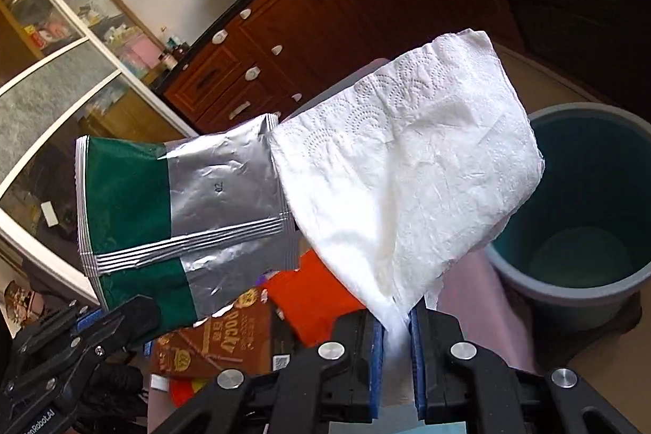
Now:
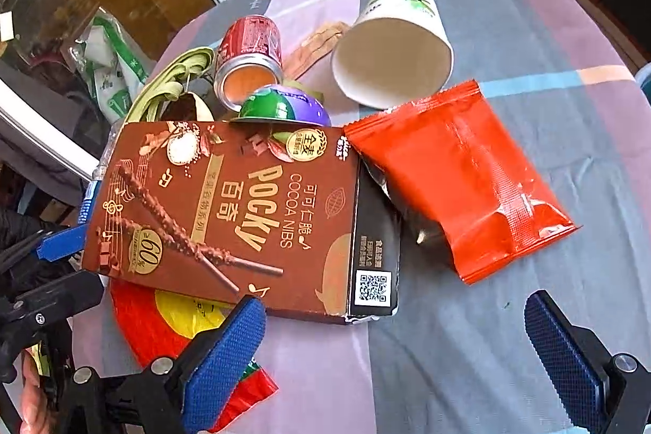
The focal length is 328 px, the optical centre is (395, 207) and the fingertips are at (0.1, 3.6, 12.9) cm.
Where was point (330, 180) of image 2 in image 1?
[259, 314]
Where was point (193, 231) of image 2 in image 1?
[203, 348]
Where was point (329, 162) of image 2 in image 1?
[258, 304]
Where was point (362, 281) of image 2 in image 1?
[276, 360]
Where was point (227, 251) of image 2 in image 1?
[218, 355]
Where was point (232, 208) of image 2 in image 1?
[218, 334]
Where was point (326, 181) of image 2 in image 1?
[258, 314]
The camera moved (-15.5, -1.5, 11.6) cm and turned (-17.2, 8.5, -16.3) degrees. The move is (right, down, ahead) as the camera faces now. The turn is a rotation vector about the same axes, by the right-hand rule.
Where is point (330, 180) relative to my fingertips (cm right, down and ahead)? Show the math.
Match in image 1: (259, 314)
Lens distortion: too large to triangulate
Depth by eye: about 16.3 cm
Right of the camera = (x - centre x) * depth / focal length = (330 - 395) * 16.3 / 328 = -3.2 cm
Down from the camera = (y - centre y) * depth / focal length = (180 - 207) * 16.3 / 328 = -1.3 cm
Offset = (right, down, depth) - fingertips = (-3.2, -1.3, 16.3) - (0.1, 3.6, 12.9) = (-3.3, -4.9, 3.4) cm
Would closing now pinch that exact spot? no
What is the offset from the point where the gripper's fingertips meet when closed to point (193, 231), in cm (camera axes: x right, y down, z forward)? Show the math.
Match in image 1: (203, 348)
Lens distortion: too large to triangulate
Depth by eye: about 14.3 cm
Right of the camera: about -10.3 cm
Down from the camera: about 1.2 cm
Offset = (right, down, depth) - fingertips = (-10.3, 1.2, 14.3) - (0.1, 3.6, 12.9) = (-10.4, -2.4, 1.4) cm
Would closing now pinch that exact spot? no
